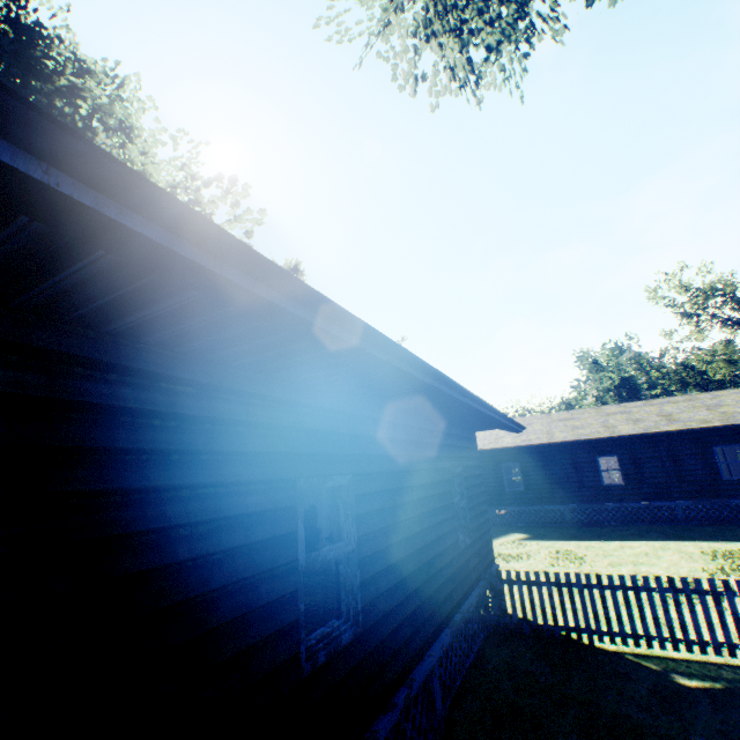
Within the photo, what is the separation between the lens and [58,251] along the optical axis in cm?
148

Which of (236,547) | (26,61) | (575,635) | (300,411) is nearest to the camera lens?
(236,547)

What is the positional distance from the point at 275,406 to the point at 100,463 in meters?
1.52

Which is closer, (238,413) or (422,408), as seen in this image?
(238,413)

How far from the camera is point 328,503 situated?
12266 millimetres

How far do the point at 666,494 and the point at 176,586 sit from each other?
23424mm

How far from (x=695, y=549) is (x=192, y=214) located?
18769mm

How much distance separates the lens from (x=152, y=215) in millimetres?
1243

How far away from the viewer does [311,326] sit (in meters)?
2.07

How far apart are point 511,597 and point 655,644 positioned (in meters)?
2.58

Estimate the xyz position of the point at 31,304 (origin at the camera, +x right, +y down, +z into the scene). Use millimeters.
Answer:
(-1698, -328, 1857)

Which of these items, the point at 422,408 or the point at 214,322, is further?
the point at 422,408

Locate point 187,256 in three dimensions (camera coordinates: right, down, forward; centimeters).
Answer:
(-67, -42, 137)

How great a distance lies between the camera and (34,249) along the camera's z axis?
57.1 inches

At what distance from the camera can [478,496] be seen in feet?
31.2

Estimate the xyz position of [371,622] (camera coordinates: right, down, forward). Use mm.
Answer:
(19, 2825, 4137)

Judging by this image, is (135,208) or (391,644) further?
(391,644)

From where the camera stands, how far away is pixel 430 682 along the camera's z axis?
17.2ft

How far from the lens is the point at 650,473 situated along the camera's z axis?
1906 centimetres

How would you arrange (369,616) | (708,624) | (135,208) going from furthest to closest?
(708,624)
(369,616)
(135,208)

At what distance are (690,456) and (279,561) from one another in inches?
902

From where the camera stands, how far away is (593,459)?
20.3m

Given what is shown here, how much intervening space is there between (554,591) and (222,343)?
11.8 metres
